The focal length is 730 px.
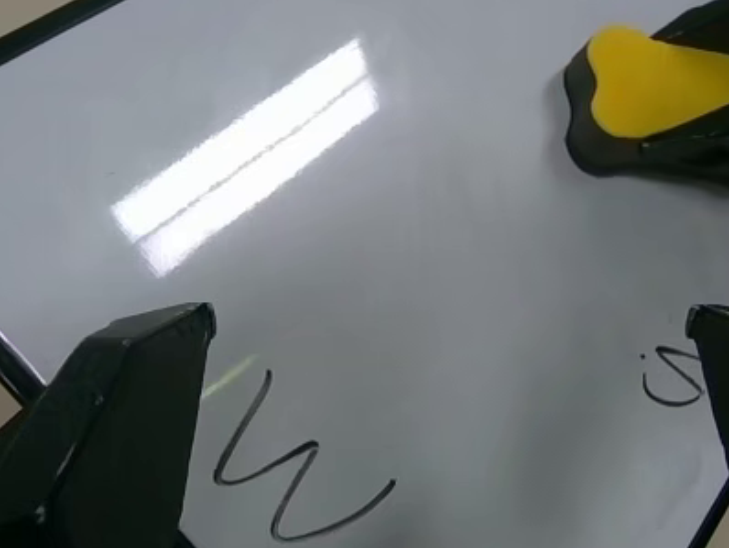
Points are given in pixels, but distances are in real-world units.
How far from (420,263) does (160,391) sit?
0.09 meters

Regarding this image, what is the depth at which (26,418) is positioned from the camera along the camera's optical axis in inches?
2.70

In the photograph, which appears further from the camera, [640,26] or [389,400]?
[640,26]

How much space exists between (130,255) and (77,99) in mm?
30

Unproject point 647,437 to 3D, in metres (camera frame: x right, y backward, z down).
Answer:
(0.070, -0.176, 0.040)

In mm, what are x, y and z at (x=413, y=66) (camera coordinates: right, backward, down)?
(12, -174, -50)

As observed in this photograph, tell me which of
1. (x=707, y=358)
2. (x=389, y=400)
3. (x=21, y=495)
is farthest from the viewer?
(x=389, y=400)

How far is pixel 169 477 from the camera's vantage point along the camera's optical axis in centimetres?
8.7

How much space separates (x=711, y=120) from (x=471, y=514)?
111mm

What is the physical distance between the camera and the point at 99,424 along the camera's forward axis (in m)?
0.07

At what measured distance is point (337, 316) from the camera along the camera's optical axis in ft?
0.49

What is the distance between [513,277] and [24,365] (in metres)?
0.11

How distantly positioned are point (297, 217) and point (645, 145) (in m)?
0.09

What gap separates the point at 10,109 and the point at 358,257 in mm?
71

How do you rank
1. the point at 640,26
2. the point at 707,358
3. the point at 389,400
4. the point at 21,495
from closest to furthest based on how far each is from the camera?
the point at 21,495
the point at 707,358
the point at 389,400
the point at 640,26

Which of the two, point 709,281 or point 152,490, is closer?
point 152,490

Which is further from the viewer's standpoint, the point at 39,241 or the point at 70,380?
the point at 39,241

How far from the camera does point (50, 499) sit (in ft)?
0.20

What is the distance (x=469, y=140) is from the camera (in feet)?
0.58

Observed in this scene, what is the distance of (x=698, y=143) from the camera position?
0.17 metres

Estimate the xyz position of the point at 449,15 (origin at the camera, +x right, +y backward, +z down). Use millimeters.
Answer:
(22, -183, -66)

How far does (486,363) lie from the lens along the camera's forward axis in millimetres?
164

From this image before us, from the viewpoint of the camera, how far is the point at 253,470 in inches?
5.40
